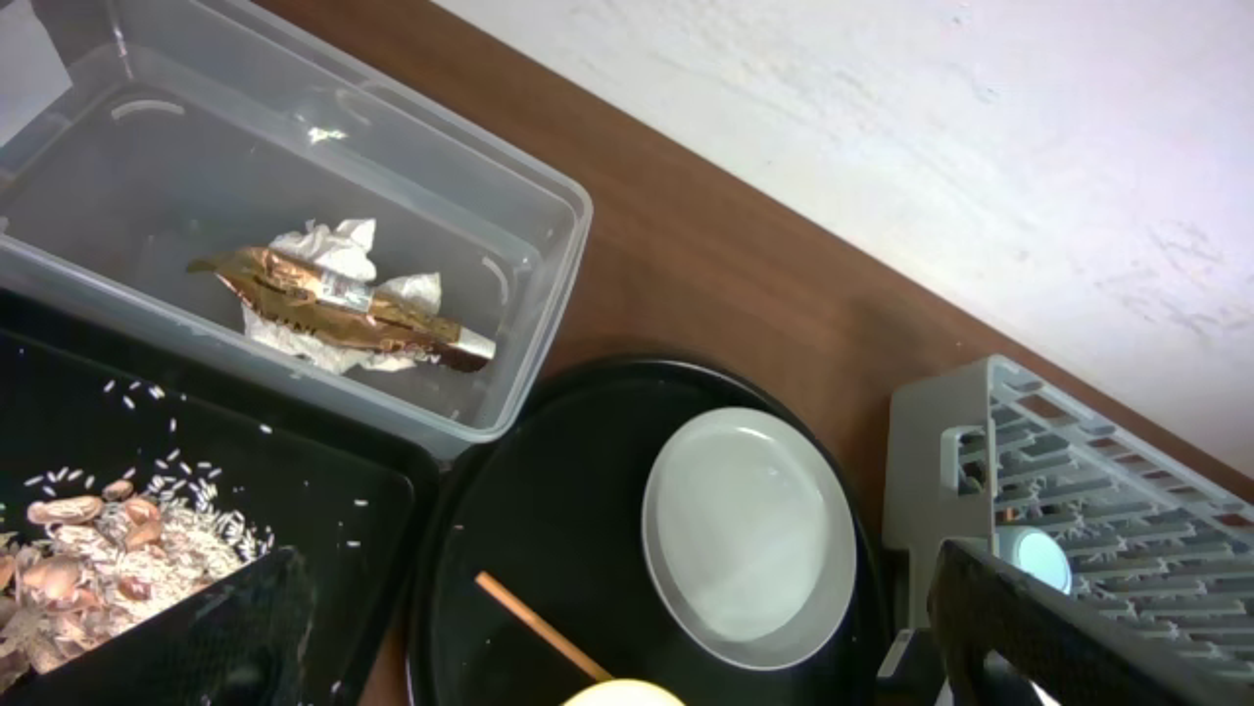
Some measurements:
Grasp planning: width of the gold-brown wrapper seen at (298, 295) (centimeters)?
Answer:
~3.8 centimeters
